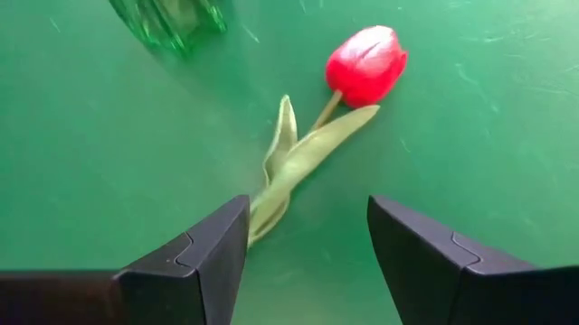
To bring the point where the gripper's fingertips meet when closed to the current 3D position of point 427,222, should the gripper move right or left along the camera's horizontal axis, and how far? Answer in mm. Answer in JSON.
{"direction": "right", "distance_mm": 28}

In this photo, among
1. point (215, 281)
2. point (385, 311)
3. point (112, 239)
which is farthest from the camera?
point (112, 239)

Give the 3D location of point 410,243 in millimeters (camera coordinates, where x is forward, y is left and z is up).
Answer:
(77, -32, -22)

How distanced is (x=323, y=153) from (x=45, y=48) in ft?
0.679

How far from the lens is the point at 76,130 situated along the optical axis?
186 mm

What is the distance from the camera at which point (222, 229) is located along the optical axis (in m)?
0.076

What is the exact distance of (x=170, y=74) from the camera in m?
0.186

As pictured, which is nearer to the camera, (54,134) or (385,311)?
(385,311)

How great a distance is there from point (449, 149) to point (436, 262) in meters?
0.111

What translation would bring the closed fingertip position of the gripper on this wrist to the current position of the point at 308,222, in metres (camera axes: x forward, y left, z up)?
(0.051, -0.001, -0.016)

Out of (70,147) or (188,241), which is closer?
(188,241)

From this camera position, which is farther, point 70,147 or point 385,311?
point 70,147

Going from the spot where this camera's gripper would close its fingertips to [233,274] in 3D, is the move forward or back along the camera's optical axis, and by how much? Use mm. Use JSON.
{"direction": "back", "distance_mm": 25}

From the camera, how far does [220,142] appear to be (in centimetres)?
17.3

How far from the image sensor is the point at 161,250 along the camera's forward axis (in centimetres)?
6.5

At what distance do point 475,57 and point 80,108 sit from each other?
24.5cm

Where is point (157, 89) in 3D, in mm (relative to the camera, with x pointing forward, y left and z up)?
(185, 82, 44)

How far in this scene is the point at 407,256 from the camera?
0.078 meters

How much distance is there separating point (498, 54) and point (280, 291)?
0.180m

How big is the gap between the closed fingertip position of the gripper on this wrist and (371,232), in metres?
0.021

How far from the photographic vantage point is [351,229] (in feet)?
0.514

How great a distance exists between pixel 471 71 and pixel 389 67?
0.056 m

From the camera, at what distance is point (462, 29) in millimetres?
170

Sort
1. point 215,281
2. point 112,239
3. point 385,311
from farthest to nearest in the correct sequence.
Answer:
point 112,239 → point 385,311 → point 215,281

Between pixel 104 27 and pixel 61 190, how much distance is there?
4.41 inches

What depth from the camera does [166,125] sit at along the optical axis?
179mm

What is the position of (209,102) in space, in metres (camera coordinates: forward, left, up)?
(0.179, 0.048, 0.035)
